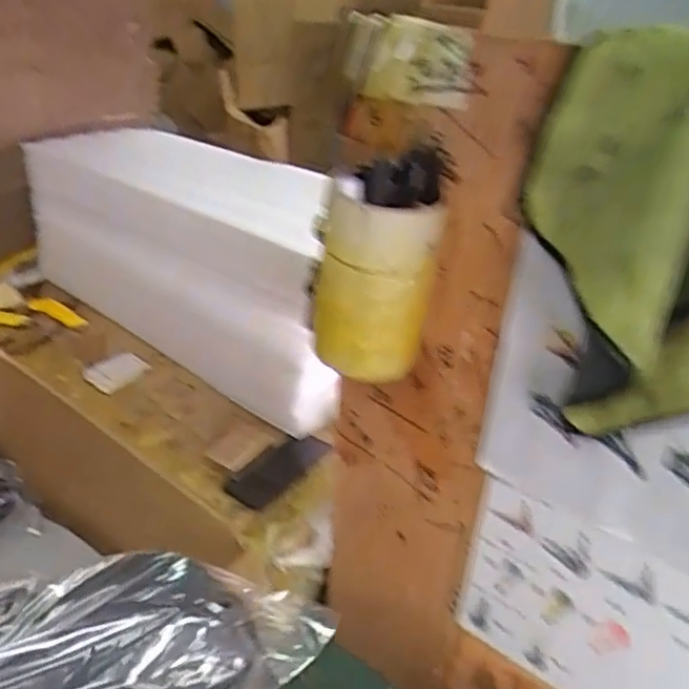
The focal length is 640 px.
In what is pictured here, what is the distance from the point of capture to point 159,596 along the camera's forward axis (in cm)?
35.4

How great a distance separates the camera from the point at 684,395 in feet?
1.305

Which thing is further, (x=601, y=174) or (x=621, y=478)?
(x=621, y=478)

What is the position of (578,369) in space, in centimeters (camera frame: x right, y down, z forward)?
(15.8, 1.7, 43.3)

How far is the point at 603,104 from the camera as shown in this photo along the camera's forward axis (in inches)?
14.15

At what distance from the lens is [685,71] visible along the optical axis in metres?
0.321

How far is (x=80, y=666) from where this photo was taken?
326 millimetres

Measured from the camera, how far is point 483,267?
47.2 centimetres

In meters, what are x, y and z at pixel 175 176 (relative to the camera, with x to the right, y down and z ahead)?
(-0.309, -0.307, 1.171)

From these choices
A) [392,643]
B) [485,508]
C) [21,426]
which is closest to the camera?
[485,508]

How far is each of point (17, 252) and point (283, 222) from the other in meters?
0.708

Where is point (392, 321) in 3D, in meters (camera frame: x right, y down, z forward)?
(0.033, -0.016, 0.448)

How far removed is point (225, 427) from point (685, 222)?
2.573 feet

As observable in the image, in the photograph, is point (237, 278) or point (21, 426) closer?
point (21, 426)

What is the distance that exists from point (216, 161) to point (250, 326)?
37.0 centimetres

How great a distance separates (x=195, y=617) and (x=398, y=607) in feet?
1.247

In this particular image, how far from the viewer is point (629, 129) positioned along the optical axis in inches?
13.89

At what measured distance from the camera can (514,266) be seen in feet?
1.486

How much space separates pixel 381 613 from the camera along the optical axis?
2.309 feet

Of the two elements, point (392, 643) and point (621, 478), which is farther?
point (392, 643)

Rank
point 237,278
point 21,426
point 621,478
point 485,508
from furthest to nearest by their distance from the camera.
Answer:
1. point 237,278
2. point 21,426
3. point 485,508
4. point 621,478

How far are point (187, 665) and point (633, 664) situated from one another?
0.375 metres

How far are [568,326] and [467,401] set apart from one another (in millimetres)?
123
